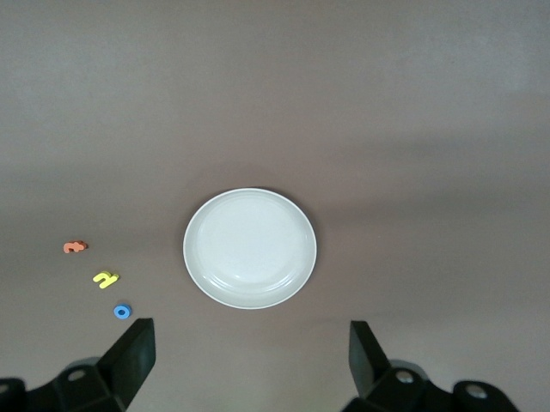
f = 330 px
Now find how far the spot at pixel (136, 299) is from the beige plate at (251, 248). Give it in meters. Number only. 0.212
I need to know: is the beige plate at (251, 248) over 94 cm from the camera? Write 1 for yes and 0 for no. 0
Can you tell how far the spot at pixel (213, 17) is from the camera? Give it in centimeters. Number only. 41.7
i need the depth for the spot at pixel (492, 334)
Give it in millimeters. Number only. 574
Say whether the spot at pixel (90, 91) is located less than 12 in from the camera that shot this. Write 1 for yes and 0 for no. 0
